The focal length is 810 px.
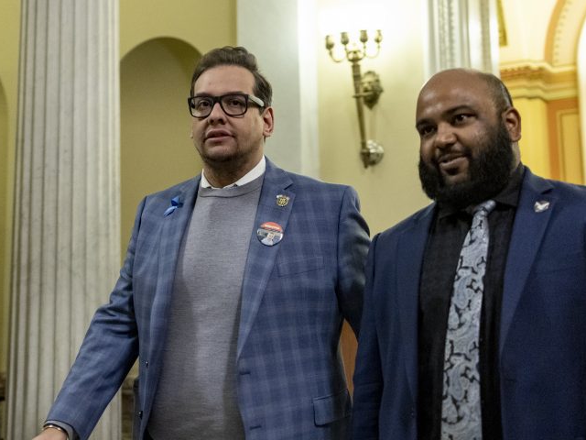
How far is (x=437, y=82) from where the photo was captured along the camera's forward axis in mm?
1503

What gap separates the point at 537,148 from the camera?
9.32 m

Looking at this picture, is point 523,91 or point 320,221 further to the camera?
point 523,91

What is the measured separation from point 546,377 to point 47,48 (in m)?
2.91

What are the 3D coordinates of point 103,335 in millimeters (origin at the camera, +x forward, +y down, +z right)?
(1792, 257, -420)

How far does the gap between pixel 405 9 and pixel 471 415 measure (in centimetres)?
454

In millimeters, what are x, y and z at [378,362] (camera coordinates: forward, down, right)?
(1591, 279, 167)

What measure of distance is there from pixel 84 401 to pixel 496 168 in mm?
948

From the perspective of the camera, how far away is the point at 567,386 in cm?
132

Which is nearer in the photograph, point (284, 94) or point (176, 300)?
point (176, 300)

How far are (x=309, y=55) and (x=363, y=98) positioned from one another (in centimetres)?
58

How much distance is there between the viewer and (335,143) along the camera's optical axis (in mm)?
5781

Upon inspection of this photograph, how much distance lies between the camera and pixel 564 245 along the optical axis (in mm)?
1375

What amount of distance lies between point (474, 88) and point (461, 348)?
468 mm

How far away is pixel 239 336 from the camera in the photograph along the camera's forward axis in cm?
162

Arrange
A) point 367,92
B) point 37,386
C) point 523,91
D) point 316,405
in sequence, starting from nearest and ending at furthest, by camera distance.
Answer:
point 316,405
point 37,386
point 367,92
point 523,91

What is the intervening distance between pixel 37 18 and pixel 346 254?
2.49 metres

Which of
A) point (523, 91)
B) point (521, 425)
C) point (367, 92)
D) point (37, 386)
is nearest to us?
point (521, 425)

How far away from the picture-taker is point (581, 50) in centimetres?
911

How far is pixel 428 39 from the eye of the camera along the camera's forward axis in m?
5.38

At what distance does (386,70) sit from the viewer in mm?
5546

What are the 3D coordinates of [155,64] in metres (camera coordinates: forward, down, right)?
(6.42, -1.23, -1.09)

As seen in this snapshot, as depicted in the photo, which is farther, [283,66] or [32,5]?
[283,66]
